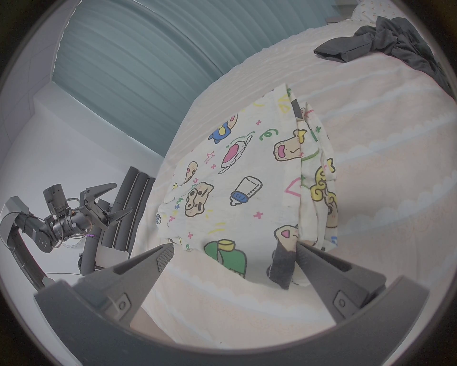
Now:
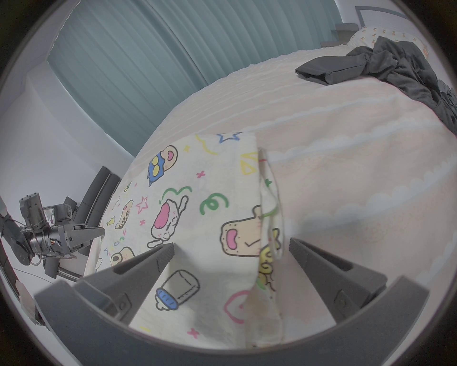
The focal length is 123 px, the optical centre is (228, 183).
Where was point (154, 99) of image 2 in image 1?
[171, 95]
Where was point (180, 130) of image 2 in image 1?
[216, 114]
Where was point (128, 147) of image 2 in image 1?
[152, 146]
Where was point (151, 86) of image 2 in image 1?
[166, 84]
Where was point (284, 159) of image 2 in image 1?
[326, 118]
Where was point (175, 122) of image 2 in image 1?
[205, 110]
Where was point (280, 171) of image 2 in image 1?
[326, 126]
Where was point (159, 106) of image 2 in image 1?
[177, 101]
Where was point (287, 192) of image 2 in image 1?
[335, 137]
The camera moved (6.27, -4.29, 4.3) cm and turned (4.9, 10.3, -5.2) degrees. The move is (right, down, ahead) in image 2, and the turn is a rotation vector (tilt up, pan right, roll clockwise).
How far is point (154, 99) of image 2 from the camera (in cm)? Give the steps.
Match in image 1: (171, 95)
Lens distortion: too large to triangulate
Depth by eye ≈ 116.1 cm
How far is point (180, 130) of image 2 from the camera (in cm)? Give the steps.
Match in image 1: (216, 114)
Lens distortion: too large to triangulate
Depth by eye ≈ 37.7 cm
